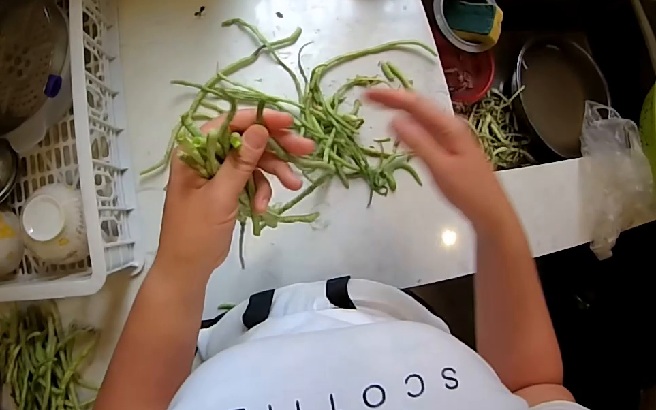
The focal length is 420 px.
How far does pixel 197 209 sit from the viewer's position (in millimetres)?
277

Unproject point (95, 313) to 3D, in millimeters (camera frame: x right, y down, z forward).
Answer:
(-360, 175, 568)

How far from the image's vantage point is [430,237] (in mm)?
612

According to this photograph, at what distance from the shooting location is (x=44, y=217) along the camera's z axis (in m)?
0.43

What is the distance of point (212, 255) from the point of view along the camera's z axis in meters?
0.29

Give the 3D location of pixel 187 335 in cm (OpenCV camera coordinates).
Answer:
(-10.8, 10.4, 30.3)

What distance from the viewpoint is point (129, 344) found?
301 mm

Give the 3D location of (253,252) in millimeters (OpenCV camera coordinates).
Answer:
(-106, 68, 590)

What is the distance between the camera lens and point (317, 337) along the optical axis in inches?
11.43

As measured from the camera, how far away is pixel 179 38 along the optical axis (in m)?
0.59

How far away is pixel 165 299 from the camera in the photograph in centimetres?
29.2

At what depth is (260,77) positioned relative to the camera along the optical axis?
596 millimetres
